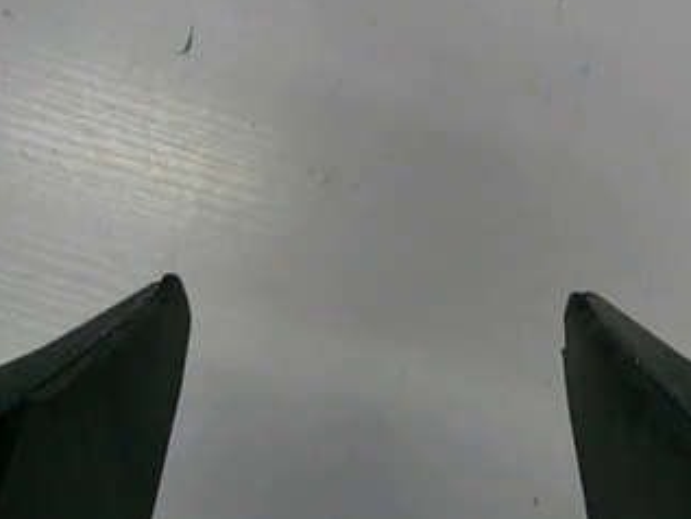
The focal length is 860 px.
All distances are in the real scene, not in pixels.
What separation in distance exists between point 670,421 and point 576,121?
1.003ft

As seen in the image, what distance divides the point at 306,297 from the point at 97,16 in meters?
0.14

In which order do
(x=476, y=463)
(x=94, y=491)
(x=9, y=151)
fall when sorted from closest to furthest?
(x=94, y=491) → (x=9, y=151) → (x=476, y=463)

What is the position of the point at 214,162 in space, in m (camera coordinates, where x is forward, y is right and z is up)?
(0.351, -0.053, 0.040)

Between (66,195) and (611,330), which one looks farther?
(66,195)

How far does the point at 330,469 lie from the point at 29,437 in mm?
272

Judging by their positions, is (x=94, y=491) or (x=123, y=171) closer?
(x=94, y=491)

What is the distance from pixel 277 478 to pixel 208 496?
0.03 m

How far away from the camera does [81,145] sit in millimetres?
343

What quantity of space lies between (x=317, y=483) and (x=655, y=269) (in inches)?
6.94

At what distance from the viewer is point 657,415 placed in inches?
3.67

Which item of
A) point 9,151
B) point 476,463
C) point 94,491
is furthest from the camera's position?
point 476,463

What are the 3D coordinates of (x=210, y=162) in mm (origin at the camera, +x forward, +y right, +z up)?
(351, -55, 40)

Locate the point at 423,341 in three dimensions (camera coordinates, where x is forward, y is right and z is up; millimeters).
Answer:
(363, 34, -34)

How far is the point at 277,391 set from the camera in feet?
1.16

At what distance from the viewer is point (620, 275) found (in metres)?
0.38

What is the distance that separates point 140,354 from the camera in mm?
127

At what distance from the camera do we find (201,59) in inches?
13.82

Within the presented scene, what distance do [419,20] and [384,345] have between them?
0.462 feet

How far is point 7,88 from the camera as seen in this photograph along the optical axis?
339 millimetres

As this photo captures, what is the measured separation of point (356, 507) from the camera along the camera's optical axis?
35.7 centimetres

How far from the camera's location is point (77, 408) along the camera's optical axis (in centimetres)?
10.5
